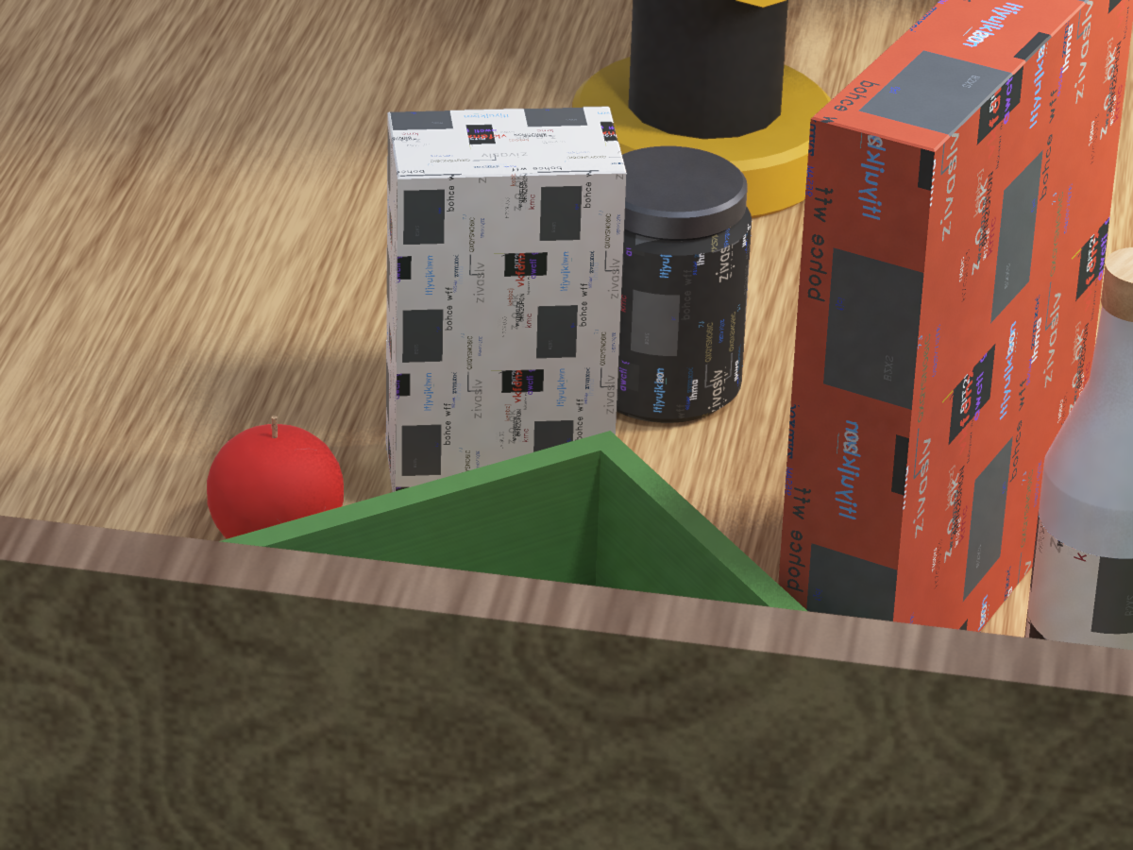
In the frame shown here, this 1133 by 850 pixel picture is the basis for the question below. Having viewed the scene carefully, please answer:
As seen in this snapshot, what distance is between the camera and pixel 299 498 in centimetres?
168.9

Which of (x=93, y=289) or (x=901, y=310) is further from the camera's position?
(x=93, y=289)

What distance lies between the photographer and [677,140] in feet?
6.561

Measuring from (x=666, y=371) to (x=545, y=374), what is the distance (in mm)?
102

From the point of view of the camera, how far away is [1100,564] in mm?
1535

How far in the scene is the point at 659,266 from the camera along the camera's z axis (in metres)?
1.778

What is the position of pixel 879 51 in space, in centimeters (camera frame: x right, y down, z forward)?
(17.6, -21.0, 217.5)

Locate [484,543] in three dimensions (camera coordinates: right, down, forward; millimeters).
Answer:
(-35, 51, 1656)

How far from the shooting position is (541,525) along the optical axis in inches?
65.68

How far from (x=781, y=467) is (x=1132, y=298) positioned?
1.110 ft

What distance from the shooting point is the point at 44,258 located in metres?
1.946

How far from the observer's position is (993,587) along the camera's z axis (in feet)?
5.536

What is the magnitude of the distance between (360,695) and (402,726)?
0.014m

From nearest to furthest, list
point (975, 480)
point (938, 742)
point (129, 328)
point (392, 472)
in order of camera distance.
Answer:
point (938, 742) → point (975, 480) → point (392, 472) → point (129, 328)

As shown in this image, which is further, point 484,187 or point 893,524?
point 484,187

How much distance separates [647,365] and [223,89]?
0.410m

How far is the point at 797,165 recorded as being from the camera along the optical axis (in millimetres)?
1998
